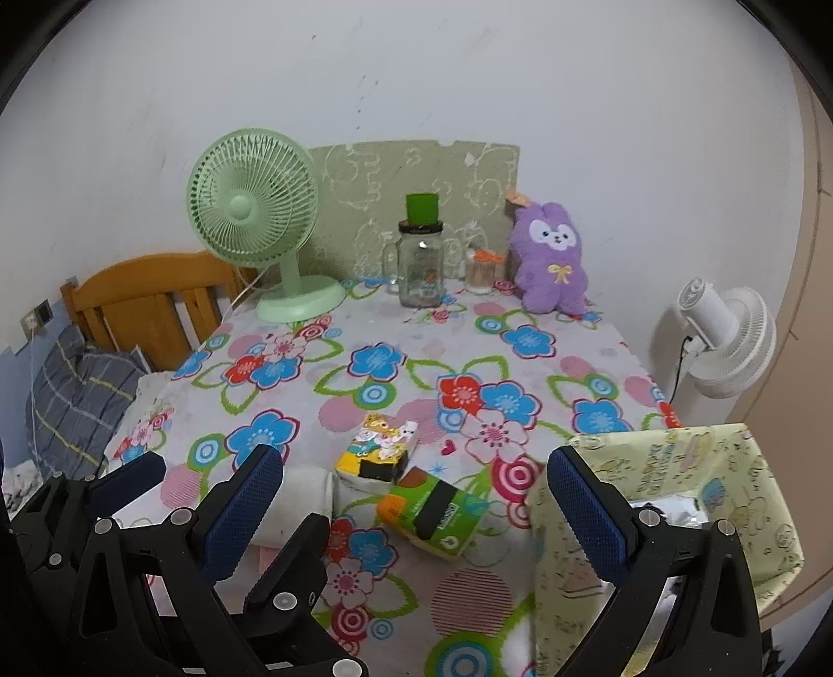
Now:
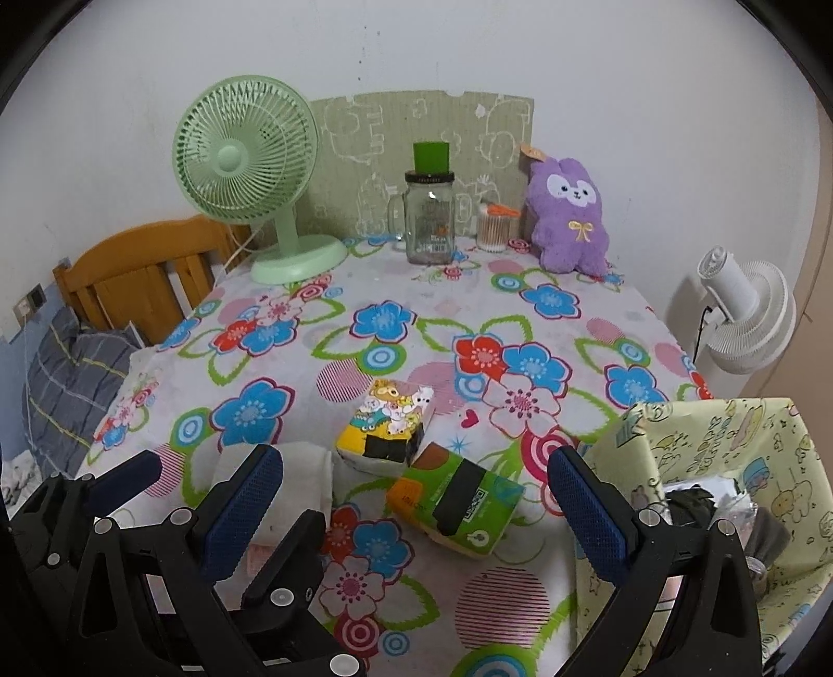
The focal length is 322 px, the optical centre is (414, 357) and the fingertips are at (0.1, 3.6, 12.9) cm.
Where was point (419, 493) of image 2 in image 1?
[402, 506]
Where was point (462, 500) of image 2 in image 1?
[437, 512]
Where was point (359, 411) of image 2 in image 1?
[355, 440]
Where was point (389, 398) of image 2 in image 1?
[380, 430]
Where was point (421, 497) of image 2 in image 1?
[404, 509]
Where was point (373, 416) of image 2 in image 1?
[366, 445]
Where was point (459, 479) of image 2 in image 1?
[435, 495]
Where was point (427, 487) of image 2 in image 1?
[409, 501]
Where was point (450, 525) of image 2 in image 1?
[427, 532]
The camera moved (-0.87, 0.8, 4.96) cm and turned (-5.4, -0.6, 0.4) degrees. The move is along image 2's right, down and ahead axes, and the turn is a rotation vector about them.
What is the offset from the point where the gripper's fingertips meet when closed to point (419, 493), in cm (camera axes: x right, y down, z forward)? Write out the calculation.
Same point in image 1: (402, 506)
Lens distortion: too large to triangulate
Estimated depth ≈ 18.0 cm
Right of the camera ≈ 0.3 cm
Down from the camera ≈ 8.1 cm
Offset = (right, down, depth) − fingertips = (0.3, 8.1, 18.0) − (0.1, 3.6, 12.9) = (0.2, 4.5, 5.1) cm
Between the fingers? no
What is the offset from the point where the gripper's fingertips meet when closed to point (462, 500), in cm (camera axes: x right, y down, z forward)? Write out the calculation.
Same point in image 1: (437, 512)
Lens distortion: too large to triangulate
Estimated depth ≈ 17.5 cm
Right of the camera ≈ 2.8 cm
Down from the camera ≈ 8.5 cm
Offset = (right, down, depth) − fingertips = (2.8, 8.5, 17.5) − (0.1, 3.6, 12.9) = (2.7, 4.9, 4.6) cm
Between the fingers? no
